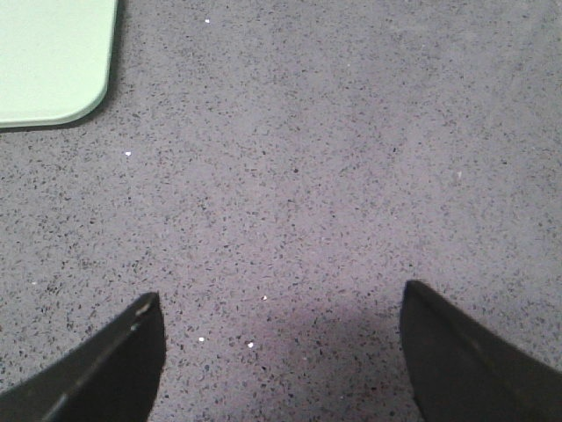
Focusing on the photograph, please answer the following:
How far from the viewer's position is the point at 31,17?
0.363 meters

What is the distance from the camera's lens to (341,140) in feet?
1.025

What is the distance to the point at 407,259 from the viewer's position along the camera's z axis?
270mm

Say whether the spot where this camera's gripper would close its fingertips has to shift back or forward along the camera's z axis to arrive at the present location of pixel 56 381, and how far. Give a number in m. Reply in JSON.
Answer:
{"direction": "back", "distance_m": 0.043}

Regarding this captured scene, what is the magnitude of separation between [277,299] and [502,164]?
18.6 cm

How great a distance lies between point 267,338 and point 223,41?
240mm

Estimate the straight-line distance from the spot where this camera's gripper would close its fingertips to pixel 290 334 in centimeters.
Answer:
13.6

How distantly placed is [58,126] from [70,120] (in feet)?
0.042

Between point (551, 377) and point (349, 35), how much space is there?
339 millimetres

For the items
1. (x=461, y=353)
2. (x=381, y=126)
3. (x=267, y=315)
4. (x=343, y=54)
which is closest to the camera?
(x=461, y=353)

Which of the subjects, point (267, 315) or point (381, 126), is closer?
point (267, 315)

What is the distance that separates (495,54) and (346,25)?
0.125 m

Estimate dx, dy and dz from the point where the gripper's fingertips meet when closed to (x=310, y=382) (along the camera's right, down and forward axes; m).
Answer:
(0.014, 0.066, 0.117)

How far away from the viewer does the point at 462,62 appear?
1.158 ft

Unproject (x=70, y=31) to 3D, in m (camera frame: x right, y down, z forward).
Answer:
(-0.169, -0.138, 0.356)

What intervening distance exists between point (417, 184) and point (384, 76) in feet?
0.325

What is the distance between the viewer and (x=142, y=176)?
0.293 m

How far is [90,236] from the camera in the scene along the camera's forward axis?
0.891 ft

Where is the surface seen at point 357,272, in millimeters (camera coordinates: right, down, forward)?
(49, 44, 265)

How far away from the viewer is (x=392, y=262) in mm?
268

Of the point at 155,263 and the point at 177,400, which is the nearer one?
the point at 177,400

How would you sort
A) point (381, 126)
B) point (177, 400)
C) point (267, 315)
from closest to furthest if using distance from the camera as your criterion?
point (177, 400) → point (267, 315) → point (381, 126)

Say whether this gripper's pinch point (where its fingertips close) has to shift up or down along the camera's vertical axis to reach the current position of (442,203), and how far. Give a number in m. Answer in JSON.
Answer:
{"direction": "up", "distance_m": 0.030}

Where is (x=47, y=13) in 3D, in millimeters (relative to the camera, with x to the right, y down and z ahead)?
(-193, -157, 365)

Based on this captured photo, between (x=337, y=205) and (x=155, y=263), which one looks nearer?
(x=155, y=263)

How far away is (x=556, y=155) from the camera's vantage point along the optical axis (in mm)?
312

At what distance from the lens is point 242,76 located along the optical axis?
0.340 metres
